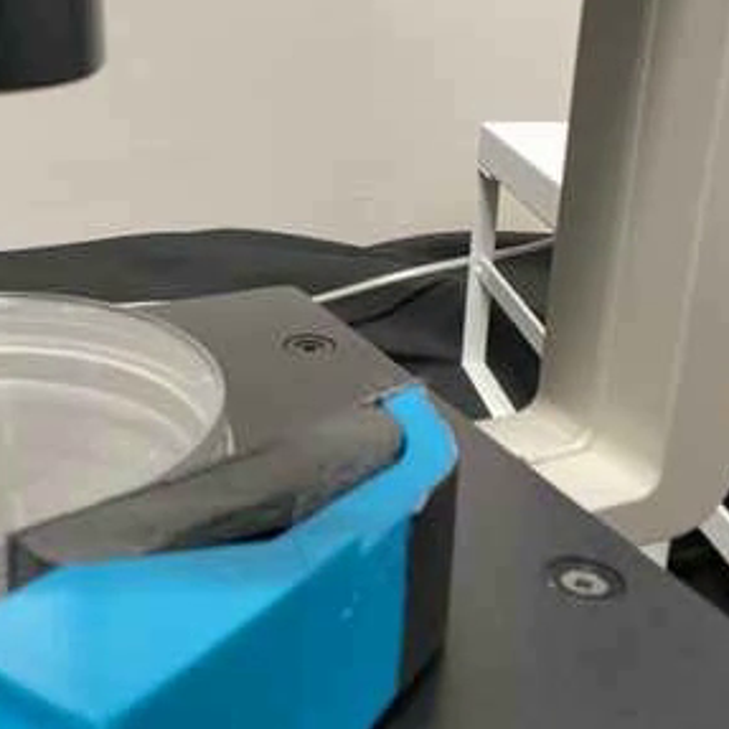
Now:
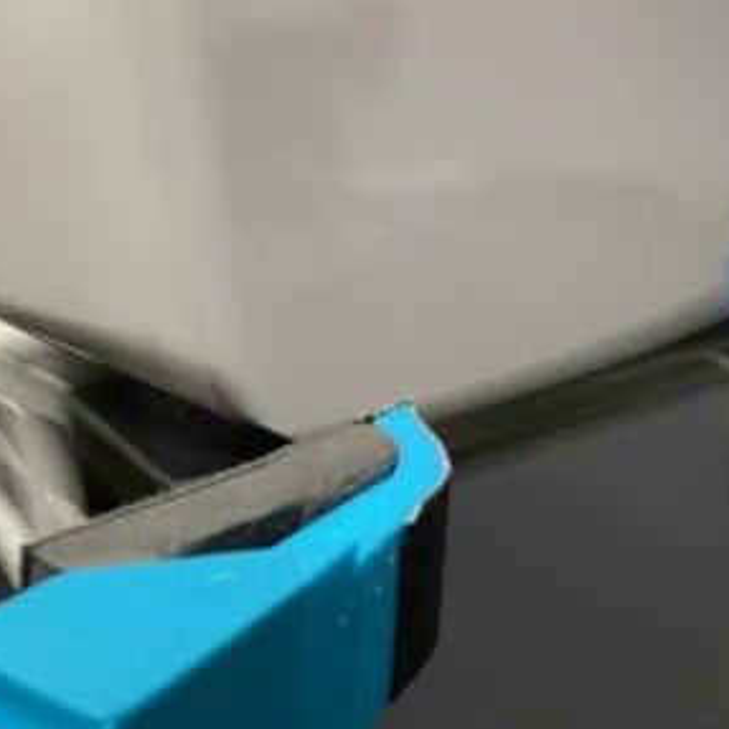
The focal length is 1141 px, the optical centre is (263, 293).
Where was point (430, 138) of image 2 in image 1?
out of view
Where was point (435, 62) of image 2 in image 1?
out of view
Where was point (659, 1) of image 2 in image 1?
out of view
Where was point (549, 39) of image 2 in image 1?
out of view
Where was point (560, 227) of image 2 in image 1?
out of view
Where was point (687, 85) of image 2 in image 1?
out of view
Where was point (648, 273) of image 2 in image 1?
out of view
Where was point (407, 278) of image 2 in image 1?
out of view
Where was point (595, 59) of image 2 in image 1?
out of view
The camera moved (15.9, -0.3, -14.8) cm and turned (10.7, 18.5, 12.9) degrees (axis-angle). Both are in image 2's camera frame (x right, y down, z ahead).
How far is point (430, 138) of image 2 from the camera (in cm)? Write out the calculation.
In image 1: out of view, so can't triangulate
Depth by eye ≈ 37.8 cm
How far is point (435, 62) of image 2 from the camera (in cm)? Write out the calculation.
In image 1: out of view, so can't triangulate
Depth by eye ≈ 37.7 cm
